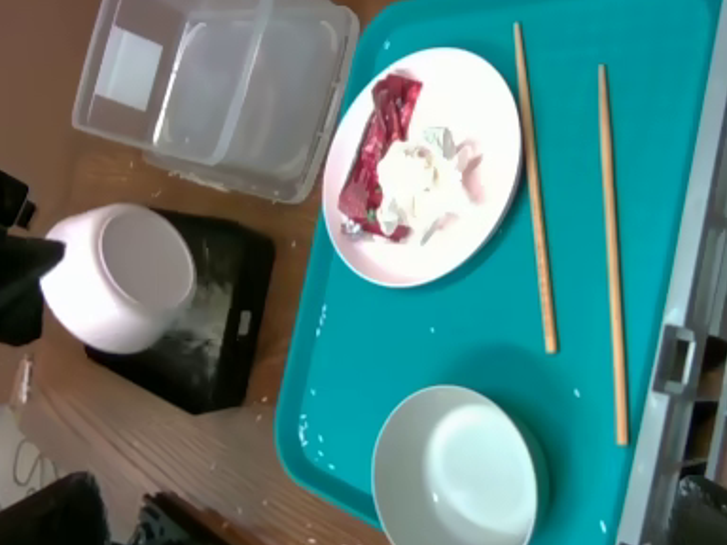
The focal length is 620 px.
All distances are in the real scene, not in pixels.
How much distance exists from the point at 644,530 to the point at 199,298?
18.06 inches

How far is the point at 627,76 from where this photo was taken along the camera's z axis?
15.23 inches

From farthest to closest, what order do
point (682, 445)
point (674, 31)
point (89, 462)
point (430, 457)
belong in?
point (89, 462), point (430, 457), point (674, 31), point (682, 445)

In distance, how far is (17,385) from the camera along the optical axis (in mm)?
940

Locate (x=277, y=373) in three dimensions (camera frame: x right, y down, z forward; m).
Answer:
(-0.078, 0.092, 0.560)

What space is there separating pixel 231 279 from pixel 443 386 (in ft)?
0.856

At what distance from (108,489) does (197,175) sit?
0.382 metres

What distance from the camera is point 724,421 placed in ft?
1.010

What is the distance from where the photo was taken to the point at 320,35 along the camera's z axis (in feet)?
1.765

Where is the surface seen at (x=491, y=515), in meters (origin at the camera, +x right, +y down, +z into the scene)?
(0.083, 0.158, 0.394)

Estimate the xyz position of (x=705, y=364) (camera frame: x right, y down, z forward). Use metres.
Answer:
(0.173, 0.046, 0.302)

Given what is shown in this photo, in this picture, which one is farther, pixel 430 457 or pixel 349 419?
pixel 349 419

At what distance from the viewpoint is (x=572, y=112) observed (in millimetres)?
408

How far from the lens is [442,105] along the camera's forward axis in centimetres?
47.6

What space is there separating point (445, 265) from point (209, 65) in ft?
1.426

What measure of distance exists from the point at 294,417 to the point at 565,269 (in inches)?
10.54

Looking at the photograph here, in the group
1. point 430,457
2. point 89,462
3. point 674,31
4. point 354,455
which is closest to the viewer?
point 674,31

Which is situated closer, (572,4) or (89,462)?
(572,4)

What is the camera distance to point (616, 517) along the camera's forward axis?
13.58 inches

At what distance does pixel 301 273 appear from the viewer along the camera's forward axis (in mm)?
561

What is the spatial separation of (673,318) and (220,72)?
586 mm

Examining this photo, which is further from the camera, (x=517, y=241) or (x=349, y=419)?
(x=349, y=419)

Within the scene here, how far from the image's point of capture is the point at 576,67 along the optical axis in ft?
1.349
